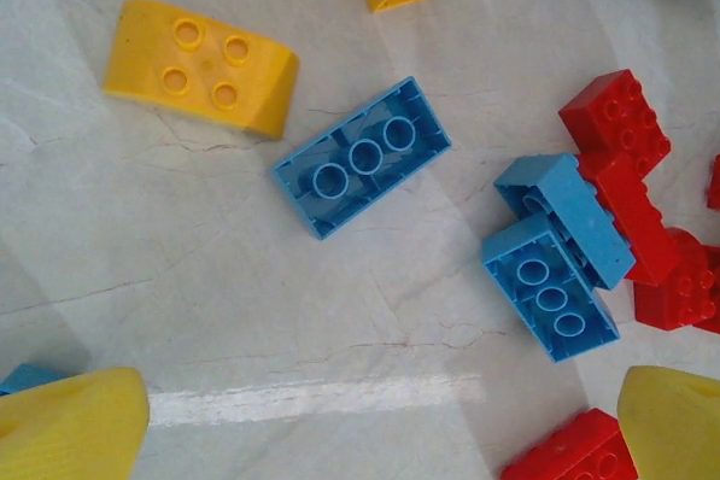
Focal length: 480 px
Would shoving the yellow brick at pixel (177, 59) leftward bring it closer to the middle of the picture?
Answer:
no
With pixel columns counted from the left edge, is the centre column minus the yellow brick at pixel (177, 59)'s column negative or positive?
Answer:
positive
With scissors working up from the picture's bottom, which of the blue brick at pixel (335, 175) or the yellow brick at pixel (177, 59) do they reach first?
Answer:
the blue brick
